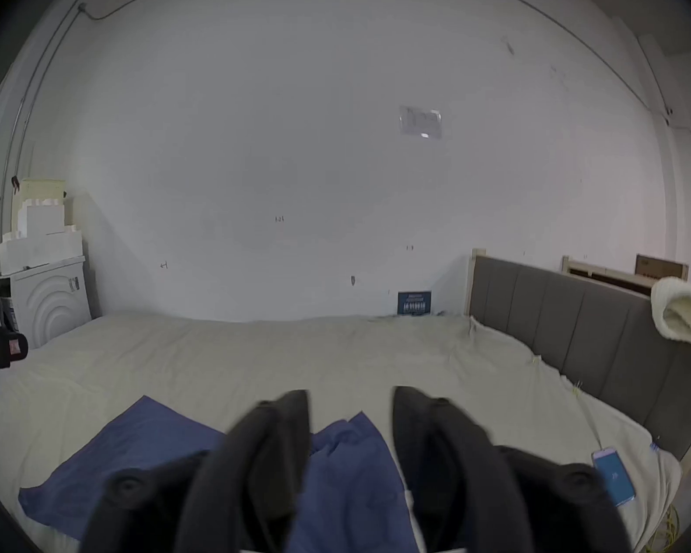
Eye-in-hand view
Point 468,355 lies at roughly 71.4 cm from the camera.
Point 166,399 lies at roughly 47.1 cm from the camera.
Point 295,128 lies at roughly 100.7 cm from the camera.
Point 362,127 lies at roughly 103.1 cm from the camera.
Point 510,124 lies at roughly 105.8 cm from the camera.
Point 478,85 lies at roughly 100.5 cm from the camera.
